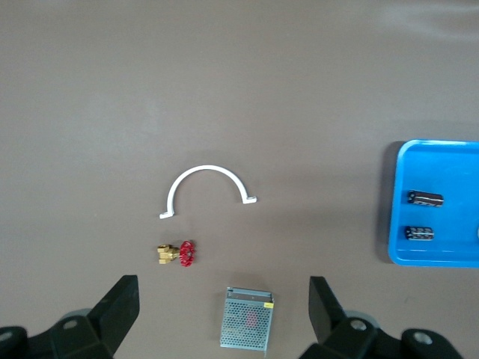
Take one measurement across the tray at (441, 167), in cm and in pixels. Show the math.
Physical size ≈ 26.1 cm
Opposite edges: (433, 265), (436, 140)
Size in pixels = √((436 − 433)² + (265 − 140)²) = 125 px
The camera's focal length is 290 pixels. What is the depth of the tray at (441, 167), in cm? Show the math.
Depth = focal length × physical size ÷ size in pixels = 290 × 26.1 ÷ 125 = 60.6 cm
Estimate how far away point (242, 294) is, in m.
0.621
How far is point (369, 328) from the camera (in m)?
0.102
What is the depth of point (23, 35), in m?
0.570
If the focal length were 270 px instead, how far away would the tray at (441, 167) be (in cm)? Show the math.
Depth = focal length × physical size ÷ size in pixels = 270 × 26.1 ÷ 125 = 56.4 cm
